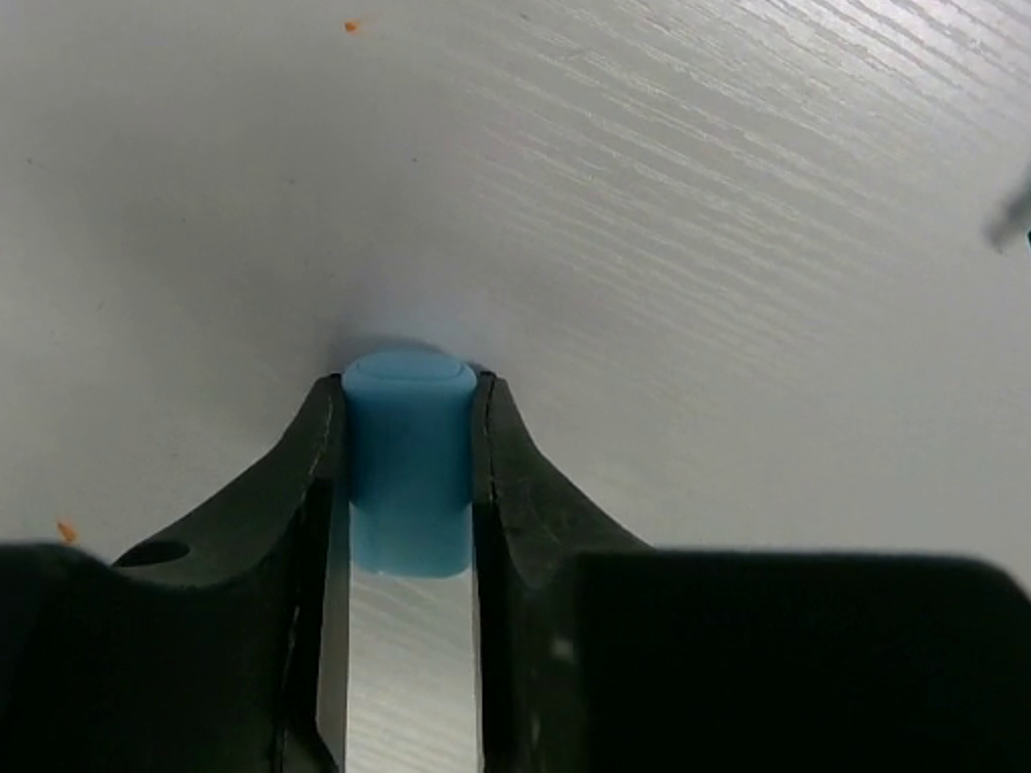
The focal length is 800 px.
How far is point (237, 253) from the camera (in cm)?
14.3
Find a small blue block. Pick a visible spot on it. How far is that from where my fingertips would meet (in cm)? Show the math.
Where the fingertips would meet: pixel (420, 398), depth ≈ 14.9 cm
Small blue block: pixel (406, 398), depth ≈ 13.1 cm
Ahead = object depth − fingertip depth = 13.1 − 14.9 = -1.8 cm
Right of the fingertips ≈ -0.2 cm
Down from the fingertips ≈ -0.2 cm
Distance = √(ahead² + right² + down²) = √((-1.8)² + (-0.2)² + (-0.2)²) = 1.8 cm
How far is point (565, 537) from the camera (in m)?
0.078
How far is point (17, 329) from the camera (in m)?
0.148
